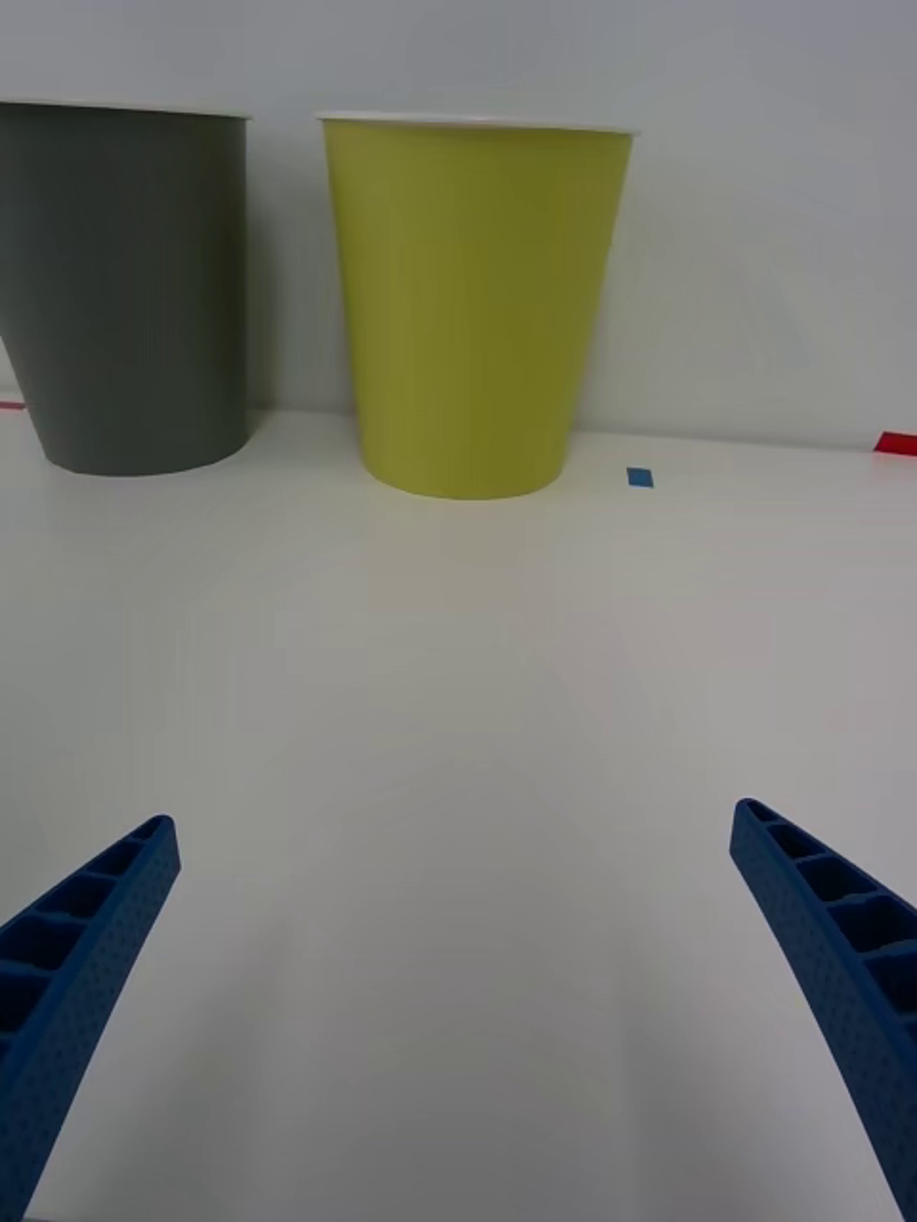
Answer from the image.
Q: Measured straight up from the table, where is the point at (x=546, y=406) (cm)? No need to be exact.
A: 7 cm.
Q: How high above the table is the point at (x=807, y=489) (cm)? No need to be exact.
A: 0 cm.
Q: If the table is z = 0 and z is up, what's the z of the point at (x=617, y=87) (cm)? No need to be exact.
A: 26 cm.
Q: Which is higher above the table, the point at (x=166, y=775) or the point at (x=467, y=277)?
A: The point at (x=467, y=277).
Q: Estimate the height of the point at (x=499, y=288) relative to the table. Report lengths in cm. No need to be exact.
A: 15 cm.
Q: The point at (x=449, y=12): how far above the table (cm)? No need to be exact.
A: 30 cm.
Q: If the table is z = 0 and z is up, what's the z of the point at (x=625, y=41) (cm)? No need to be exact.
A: 29 cm.
